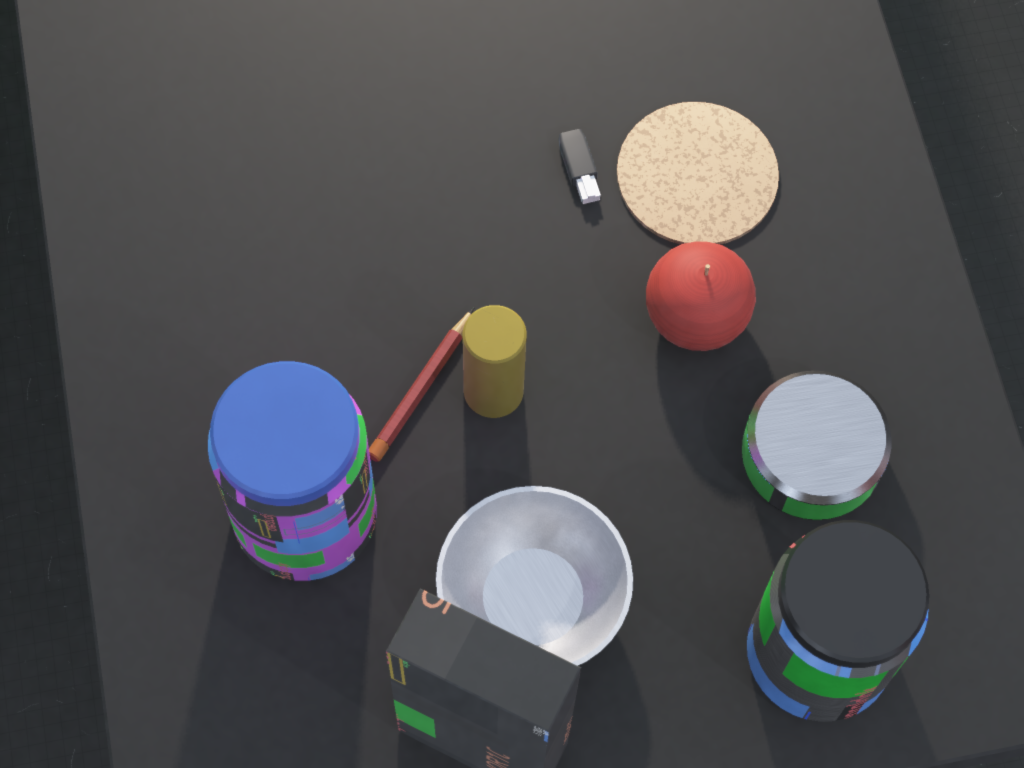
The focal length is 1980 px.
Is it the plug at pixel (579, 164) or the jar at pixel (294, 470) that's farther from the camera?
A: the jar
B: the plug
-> B
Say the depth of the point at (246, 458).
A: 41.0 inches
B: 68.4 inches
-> A
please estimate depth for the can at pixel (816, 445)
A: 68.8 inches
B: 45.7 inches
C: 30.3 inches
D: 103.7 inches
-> B
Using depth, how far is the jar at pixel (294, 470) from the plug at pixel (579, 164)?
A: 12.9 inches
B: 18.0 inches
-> A
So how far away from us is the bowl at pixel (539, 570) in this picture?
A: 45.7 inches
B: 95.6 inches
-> A
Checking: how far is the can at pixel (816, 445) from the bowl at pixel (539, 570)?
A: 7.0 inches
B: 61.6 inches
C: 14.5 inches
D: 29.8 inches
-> A
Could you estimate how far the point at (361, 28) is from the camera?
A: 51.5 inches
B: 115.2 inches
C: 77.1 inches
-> A
